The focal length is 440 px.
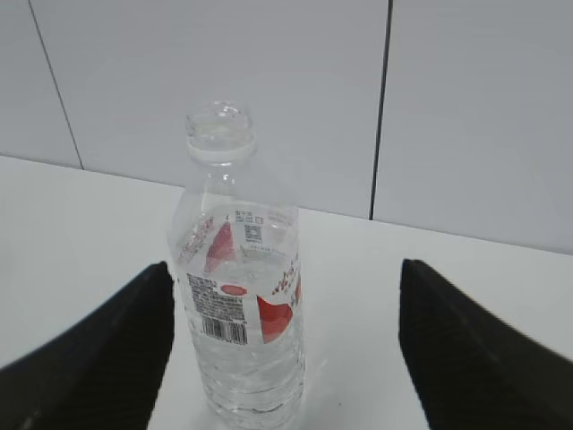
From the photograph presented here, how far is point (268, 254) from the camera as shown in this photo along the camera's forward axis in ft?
0.718

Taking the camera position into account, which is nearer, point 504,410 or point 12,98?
point 504,410

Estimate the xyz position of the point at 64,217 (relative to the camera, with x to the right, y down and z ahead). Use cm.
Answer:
(-26.8, 2.2, 52.8)

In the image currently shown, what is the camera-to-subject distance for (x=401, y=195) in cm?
47.8

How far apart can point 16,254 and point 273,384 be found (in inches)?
13.87

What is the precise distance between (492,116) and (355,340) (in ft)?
0.770

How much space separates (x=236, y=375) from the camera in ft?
0.851

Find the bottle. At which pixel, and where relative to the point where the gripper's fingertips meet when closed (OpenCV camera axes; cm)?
(237, 278), offset (-2.4, 1.3, 9.3)

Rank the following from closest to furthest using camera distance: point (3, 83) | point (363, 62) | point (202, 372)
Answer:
point (202, 372), point (363, 62), point (3, 83)

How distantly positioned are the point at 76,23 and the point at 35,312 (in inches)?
12.21

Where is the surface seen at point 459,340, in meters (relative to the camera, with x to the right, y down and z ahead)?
(0.032, 0.027, 0.083)

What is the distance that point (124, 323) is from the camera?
0.089m

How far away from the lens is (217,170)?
20.2 centimetres

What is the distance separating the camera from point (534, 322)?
0.382m

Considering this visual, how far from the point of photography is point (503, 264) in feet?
1.453

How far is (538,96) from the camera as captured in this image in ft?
1.245

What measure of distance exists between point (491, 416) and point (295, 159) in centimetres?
43.4

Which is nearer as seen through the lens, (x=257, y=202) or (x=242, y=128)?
(x=242, y=128)
